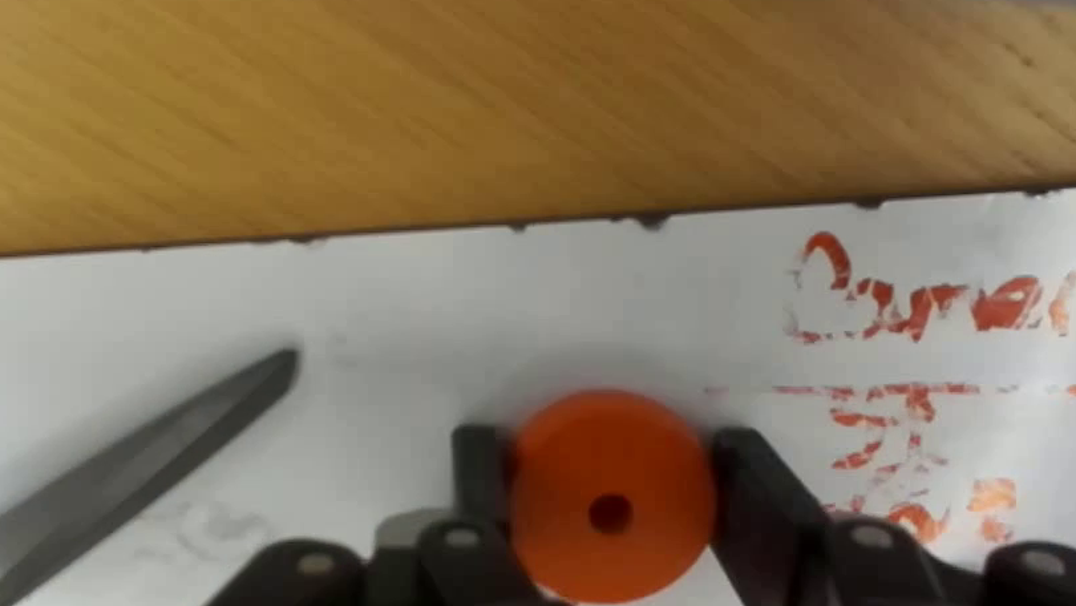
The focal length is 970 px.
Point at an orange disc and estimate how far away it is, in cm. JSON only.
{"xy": [611, 489], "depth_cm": 16.2}
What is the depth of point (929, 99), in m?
0.160
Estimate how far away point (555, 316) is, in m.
0.163
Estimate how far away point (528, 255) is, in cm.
16.0
